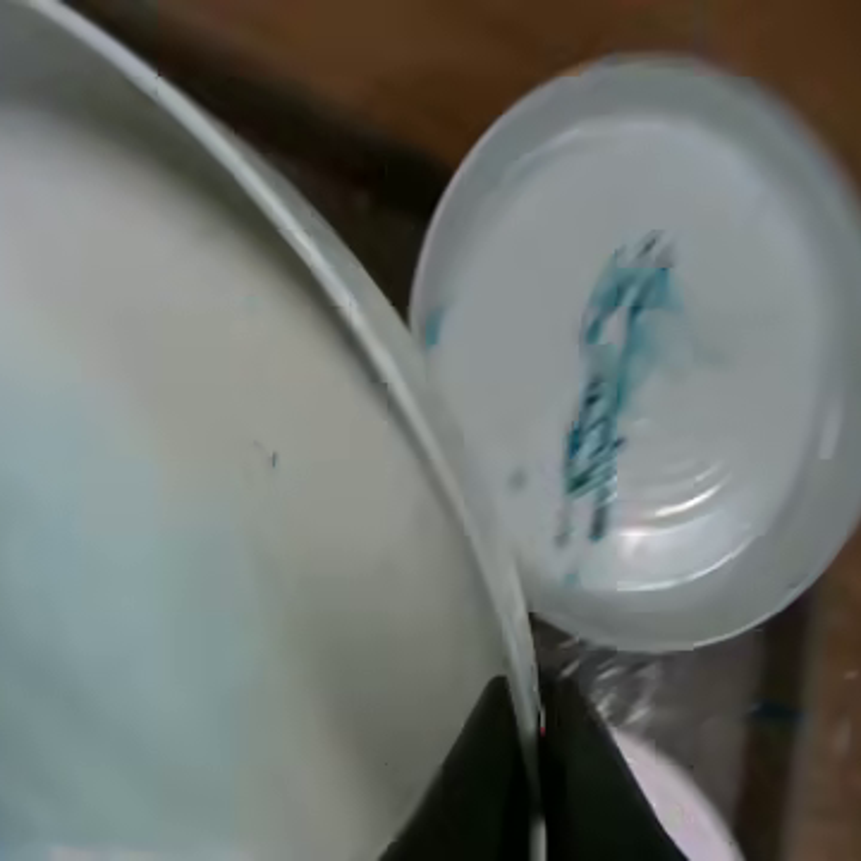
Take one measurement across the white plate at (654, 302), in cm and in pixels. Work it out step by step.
True span ≈ 18.7 cm
Edge pixels: (557, 80), (780, 606)
Span in the image = √((780 - 557)² + (606 - 80)²) = 571 px
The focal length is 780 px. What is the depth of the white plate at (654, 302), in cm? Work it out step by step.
Distance from the camera = focal length · true span / span in the image = 780 · 18.7 / 571 = 25.5 cm
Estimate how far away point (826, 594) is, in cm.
30.3
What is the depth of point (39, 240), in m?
0.113
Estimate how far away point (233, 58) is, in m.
0.221
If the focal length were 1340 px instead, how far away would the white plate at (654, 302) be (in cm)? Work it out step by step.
Distance from the camera = focal length · true span / span in the image = 1340 · 18.7 / 571 = 43.9 cm
